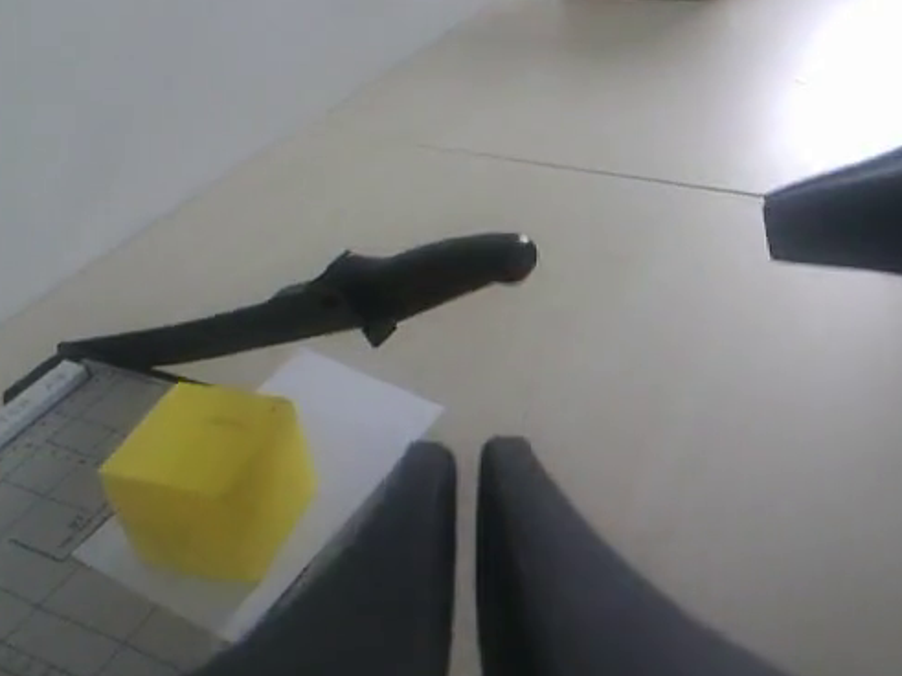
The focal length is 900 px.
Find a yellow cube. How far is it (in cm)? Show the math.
Location: (208, 485)
Endpoints: (107, 461), (309, 500)
Apparent span = sqrt((309 - 107)**2 + (500 - 461)**2) = 206 px
Actual span ~ 9.2 cm
Distance from the camera = focal length * actual span / apparent span = 900 * 9.2 / 206 = 40.2 cm
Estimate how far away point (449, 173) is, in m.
0.811
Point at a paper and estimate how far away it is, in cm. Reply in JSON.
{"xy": [364, 421], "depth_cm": 48.4}
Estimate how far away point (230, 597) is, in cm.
39.4
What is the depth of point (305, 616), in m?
0.074
